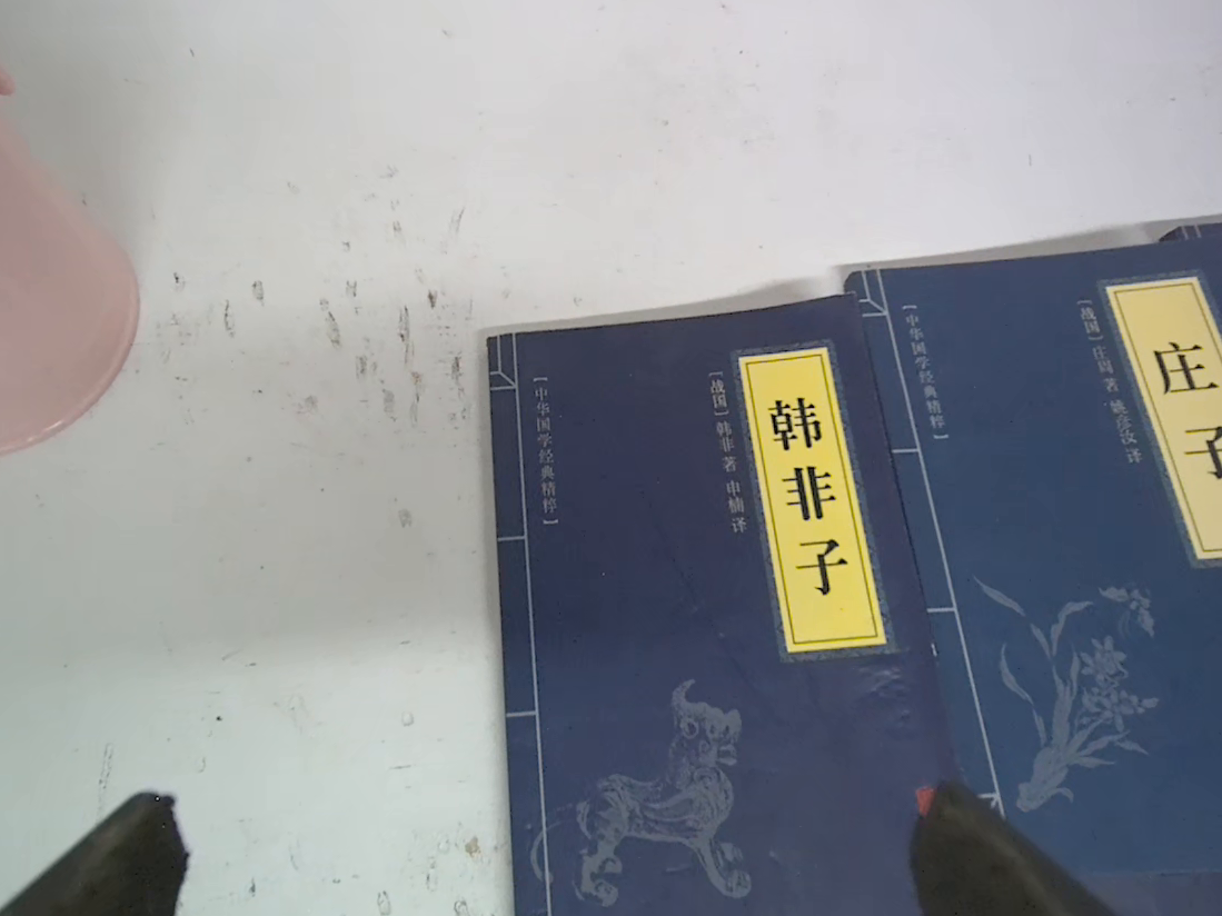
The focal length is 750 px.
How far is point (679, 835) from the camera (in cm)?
20.9
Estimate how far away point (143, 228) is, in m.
0.284
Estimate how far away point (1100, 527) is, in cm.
23.8
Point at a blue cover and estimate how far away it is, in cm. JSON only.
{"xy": [1190, 718], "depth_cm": 21.7}
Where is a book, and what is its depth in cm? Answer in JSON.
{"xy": [723, 699], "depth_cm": 22.0}
